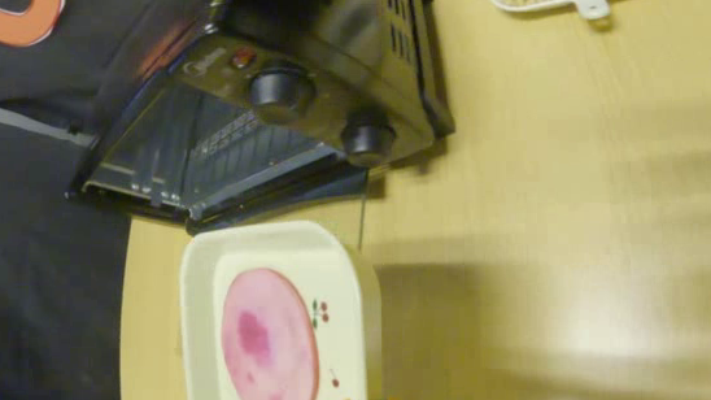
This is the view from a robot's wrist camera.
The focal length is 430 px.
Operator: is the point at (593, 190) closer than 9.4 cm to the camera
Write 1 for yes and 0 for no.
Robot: 0
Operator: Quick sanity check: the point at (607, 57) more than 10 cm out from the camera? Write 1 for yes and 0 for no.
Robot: 1
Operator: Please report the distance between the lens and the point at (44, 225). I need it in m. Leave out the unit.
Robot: 0.910
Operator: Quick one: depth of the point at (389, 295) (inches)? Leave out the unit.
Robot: 11.9
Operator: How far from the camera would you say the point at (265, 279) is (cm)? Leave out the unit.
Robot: 20.0
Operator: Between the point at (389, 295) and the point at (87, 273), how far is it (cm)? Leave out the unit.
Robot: 106.2
